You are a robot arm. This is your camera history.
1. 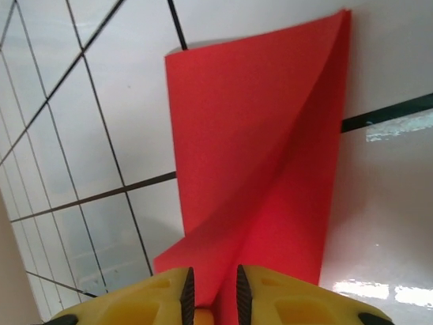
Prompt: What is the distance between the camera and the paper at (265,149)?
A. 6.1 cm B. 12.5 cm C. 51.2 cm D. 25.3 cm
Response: B

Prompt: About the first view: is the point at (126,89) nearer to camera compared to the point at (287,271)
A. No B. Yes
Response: A

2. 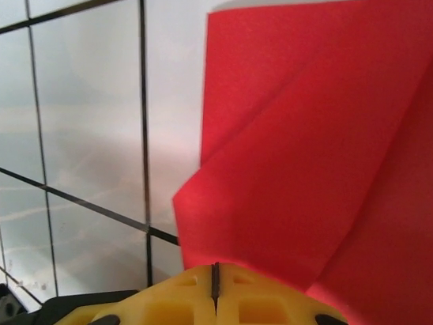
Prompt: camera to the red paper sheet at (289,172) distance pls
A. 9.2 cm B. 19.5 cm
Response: A

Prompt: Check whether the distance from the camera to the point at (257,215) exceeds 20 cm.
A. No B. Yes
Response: A

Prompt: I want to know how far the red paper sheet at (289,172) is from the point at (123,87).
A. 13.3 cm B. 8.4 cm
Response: B

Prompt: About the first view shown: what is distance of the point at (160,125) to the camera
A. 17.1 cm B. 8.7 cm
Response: A

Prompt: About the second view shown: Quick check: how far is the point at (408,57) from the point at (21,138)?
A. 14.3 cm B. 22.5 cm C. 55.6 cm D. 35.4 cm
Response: B

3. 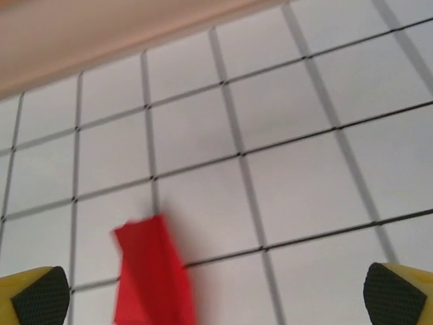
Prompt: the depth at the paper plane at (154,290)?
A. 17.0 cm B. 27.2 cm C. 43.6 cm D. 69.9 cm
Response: B

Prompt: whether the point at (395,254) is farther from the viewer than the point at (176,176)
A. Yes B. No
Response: B

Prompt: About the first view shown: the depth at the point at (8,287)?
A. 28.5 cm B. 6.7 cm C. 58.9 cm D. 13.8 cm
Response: C

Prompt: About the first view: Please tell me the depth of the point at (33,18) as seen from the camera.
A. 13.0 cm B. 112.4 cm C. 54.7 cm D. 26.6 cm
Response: D

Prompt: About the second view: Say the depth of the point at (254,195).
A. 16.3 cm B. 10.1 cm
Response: B

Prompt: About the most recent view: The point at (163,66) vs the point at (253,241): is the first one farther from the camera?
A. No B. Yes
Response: B

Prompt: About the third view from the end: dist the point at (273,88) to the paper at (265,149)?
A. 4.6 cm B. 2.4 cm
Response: B

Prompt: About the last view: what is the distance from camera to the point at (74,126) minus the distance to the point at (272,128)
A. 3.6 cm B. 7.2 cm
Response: B

